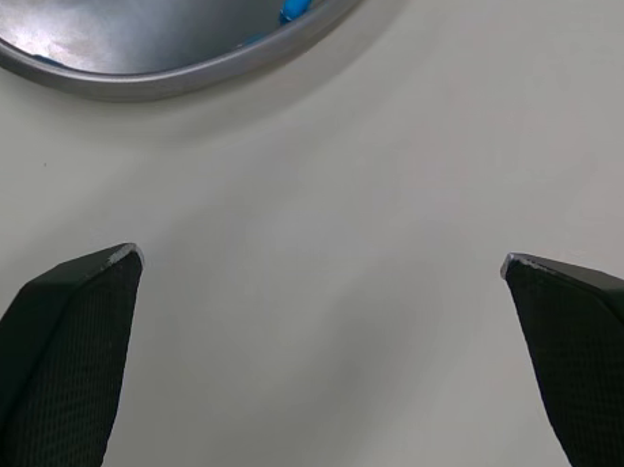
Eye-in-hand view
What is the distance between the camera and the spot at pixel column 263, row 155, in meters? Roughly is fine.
0.17 m
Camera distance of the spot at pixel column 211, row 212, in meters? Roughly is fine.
0.16 m
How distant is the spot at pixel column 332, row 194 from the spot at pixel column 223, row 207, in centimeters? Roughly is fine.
4 cm
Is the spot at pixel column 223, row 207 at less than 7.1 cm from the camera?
No
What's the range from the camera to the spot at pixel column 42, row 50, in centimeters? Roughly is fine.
16 cm
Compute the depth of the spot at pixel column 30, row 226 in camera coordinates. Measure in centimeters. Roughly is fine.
15 cm
